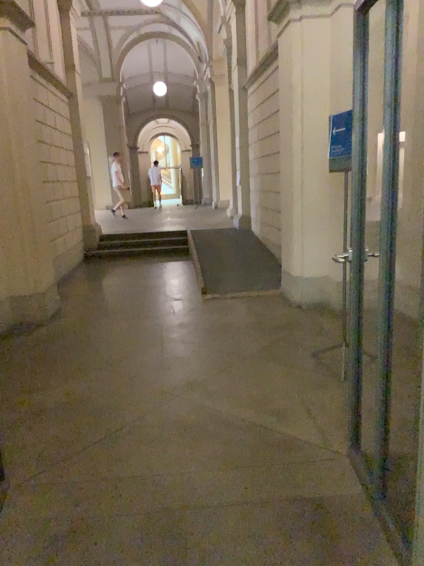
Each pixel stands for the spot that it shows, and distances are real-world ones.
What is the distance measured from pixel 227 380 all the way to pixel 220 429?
0.67 metres

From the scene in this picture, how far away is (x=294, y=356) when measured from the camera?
147 inches

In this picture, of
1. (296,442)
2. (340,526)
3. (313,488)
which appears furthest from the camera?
(296,442)

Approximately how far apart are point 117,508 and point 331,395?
155cm

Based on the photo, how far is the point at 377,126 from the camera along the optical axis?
1806 millimetres

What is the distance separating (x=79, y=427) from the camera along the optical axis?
2795mm

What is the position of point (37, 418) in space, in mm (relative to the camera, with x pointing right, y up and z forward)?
(-1089, -847, 2924)

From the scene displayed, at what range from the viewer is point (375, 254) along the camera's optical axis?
180 centimetres

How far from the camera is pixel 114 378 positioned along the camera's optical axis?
3461 mm

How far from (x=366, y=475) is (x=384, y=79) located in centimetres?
170

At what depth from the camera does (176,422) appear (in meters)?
2.80

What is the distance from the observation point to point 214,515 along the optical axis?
2.01 meters

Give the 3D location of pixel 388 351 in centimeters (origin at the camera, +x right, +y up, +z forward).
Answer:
(67, -27, 180)

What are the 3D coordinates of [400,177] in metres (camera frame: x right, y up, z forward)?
(0.66, 0.37, 1.65)

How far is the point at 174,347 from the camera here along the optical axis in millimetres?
4051

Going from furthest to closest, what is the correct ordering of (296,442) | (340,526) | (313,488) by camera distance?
(296,442) > (313,488) > (340,526)

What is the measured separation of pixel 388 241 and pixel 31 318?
164 inches

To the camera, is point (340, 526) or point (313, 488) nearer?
point (340, 526)

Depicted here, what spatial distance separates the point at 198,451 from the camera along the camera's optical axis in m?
2.49

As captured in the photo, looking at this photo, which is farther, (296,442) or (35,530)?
(296,442)

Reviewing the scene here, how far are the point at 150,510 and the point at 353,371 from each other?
3.70ft

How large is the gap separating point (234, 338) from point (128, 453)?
6.13 ft
